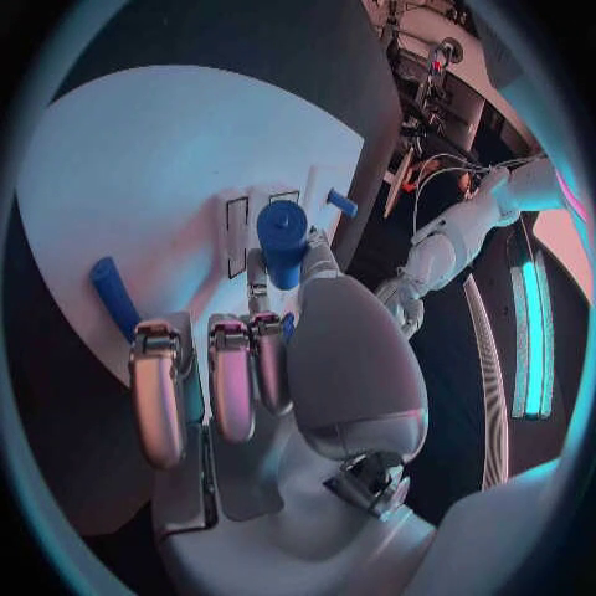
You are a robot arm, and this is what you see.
what is distance between the surface at x=171, y=303 and the surface at x=205, y=302
33 mm
I'd like the distance from the camera to the surface at x=171, y=303.
108 mm
Give me the depth of the surface at x=373, y=124.
238 mm
How much farther off is the surface at x=205, y=302 than the surface at x=190, y=169?
61 mm
How far is the surface at x=256, y=121 from where the picture was taken?
92 mm
